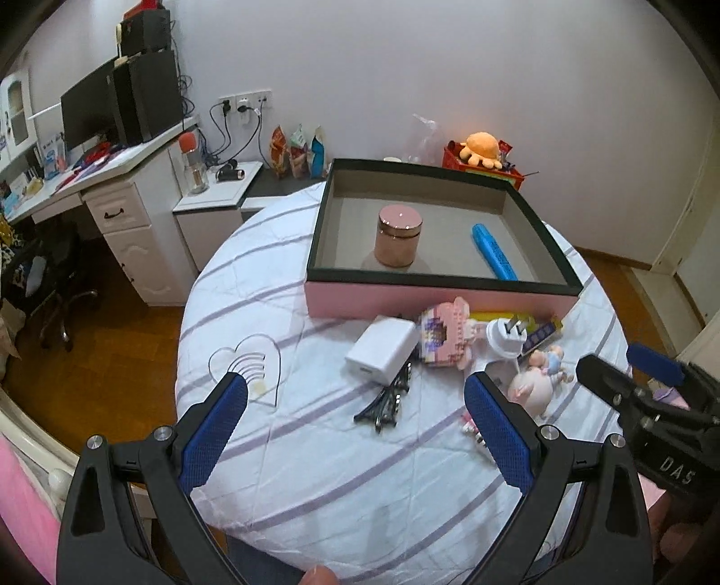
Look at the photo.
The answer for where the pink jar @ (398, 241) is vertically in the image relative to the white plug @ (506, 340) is up.
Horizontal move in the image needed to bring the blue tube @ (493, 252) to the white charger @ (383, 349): left.
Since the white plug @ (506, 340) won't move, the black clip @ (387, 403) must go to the right in the image to meet it.
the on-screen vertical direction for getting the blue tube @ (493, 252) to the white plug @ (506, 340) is down
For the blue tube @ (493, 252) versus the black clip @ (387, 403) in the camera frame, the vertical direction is up.
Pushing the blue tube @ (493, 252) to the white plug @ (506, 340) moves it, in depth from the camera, closer
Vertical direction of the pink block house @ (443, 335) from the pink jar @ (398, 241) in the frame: down
